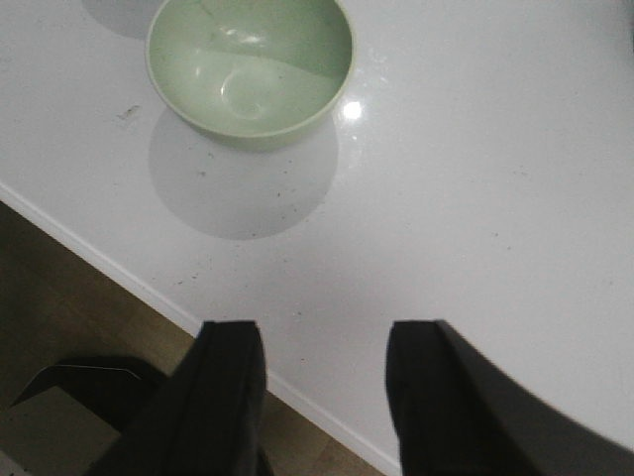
1. From where this photo was taken, how far away is the surface at 419,82?
0.379 meters
2. how far away is the green bowl located at 250,67 from the camera in this shot
0.367 meters
3. camera to the surface at 458,346 longer than camera to the surface at 232,53? Yes or no?
no
4. the surface at 584,56 vs the surface at 419,226, which is further away
the surface at 584,56
5. How far is the surface at 135,181 from me, looking through this camera?
0.344 meters
6. Can you measure the green bowl located at 250,67 to the surface at 419,226?
0.172 meters
7. Depth reading at the surface at 235,50?
0.366 meters
